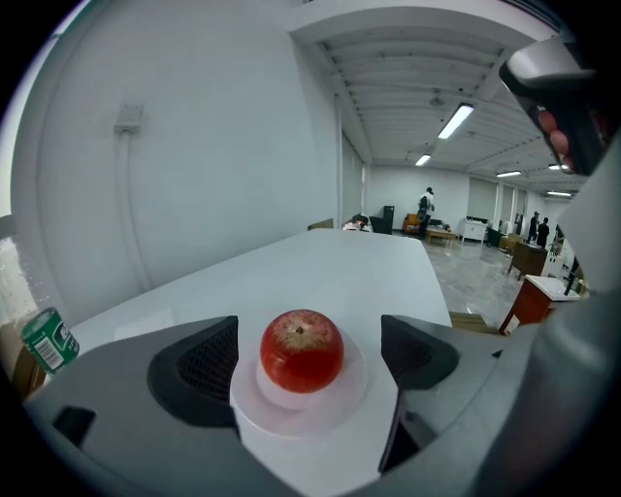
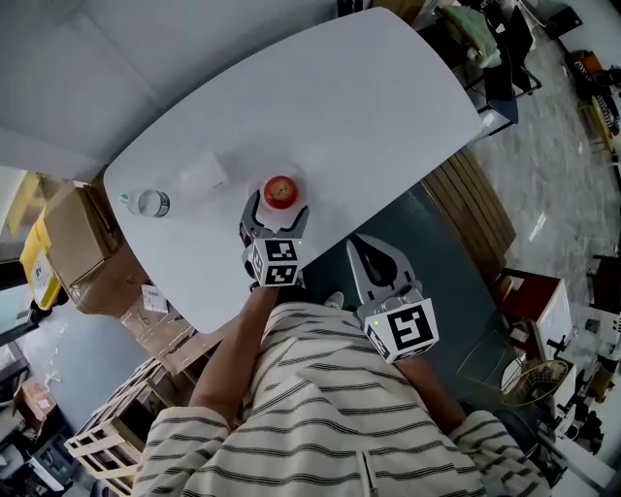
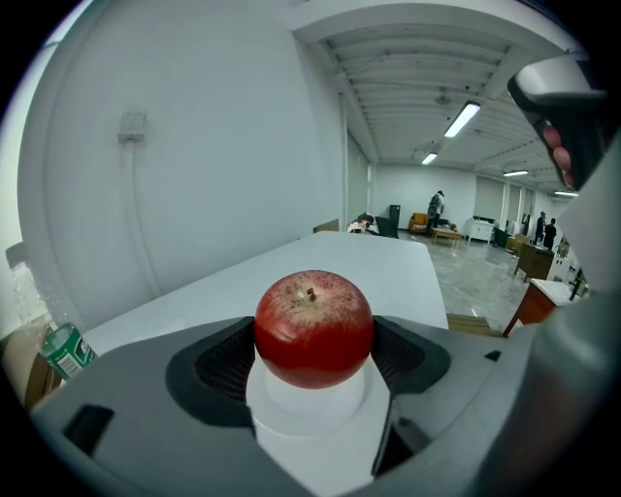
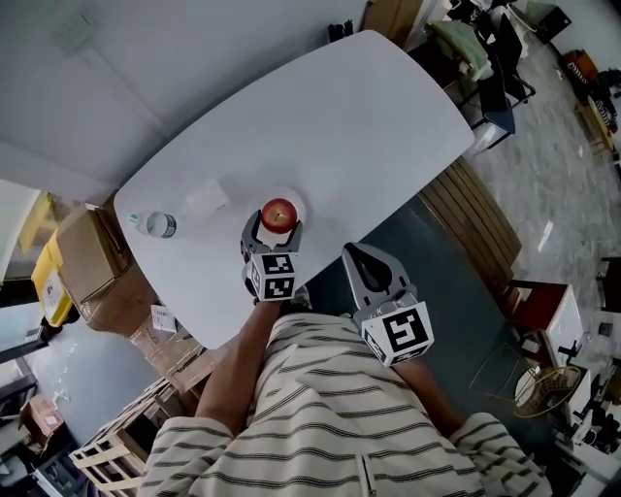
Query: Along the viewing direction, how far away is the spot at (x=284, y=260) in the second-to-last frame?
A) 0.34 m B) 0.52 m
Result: B) 0.52 m
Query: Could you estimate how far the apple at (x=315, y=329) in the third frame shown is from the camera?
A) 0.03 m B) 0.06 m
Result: B) 0.06 m
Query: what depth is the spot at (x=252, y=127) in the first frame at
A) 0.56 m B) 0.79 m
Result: A) 0.56 m
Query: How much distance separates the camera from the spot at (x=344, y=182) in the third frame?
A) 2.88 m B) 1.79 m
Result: B) 1.79 m
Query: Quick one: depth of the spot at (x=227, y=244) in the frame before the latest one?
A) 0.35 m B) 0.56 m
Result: B) 0.56 m
